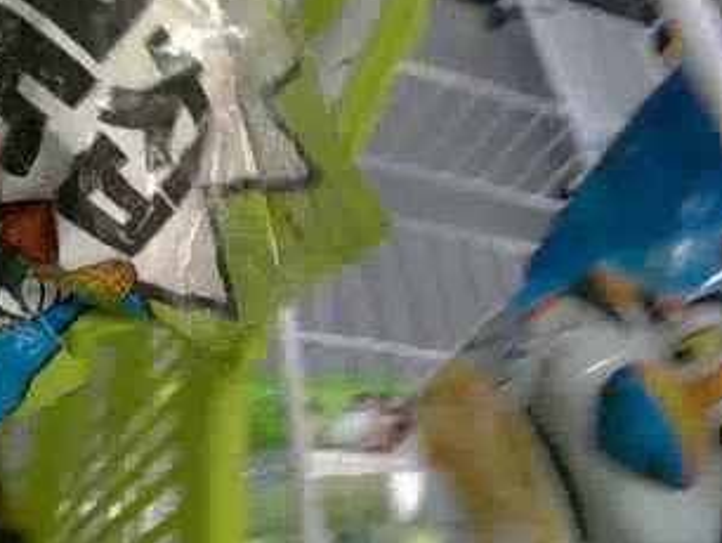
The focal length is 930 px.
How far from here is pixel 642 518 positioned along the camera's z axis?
1.281 ft

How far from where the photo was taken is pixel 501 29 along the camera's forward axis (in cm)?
213.9

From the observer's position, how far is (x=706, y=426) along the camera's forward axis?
0.38 m

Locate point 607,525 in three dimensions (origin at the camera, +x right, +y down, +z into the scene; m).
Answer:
(0.104, 0.107, 0.401)

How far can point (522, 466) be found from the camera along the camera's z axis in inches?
17.32

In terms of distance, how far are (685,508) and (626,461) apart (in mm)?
30

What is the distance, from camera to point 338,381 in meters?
0.76

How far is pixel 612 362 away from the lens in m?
0.42

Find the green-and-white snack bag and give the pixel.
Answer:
(24, 34)

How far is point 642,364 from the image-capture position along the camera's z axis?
15.98 inches

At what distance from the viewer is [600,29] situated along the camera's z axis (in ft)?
7.18

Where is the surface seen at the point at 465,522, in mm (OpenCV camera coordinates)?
(52, 126, 473)
